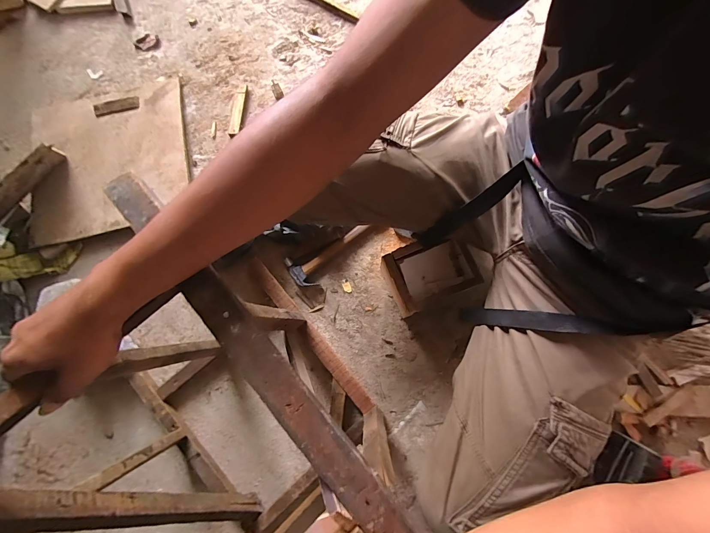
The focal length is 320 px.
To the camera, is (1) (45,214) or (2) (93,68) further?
(2) (93,68)

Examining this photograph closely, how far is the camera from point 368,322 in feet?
2.250

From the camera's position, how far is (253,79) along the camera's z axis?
2.647ft

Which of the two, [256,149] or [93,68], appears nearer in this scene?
[256,149]

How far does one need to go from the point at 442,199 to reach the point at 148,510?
57.6cm

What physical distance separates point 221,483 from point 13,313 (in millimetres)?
593

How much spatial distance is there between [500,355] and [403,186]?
0.263m

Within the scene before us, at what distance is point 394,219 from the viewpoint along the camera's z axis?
46.8 centimetres

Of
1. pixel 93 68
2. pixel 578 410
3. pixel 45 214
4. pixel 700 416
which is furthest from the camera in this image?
pixel 93 68

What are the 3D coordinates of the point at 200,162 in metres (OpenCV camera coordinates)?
(-0.372, -0.250, 0.765)

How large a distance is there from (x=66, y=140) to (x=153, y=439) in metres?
0.729

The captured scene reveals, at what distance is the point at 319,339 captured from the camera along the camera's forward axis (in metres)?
0.647

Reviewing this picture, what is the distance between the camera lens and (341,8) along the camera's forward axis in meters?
0.886

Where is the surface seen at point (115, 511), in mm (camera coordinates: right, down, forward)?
(-293, 300, 389)

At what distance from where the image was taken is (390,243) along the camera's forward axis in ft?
2.344

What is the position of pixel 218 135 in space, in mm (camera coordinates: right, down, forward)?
(-336, -320, 780)

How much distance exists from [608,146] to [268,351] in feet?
1.028

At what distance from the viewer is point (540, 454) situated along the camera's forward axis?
37.5 cm

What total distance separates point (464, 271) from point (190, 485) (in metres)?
0.693

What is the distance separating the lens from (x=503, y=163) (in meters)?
0.417

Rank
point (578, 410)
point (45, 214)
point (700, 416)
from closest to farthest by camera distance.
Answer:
point (578, 410), point (700, 416), point (45, 214)

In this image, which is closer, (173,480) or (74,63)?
(173,480)

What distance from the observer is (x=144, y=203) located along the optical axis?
315mm
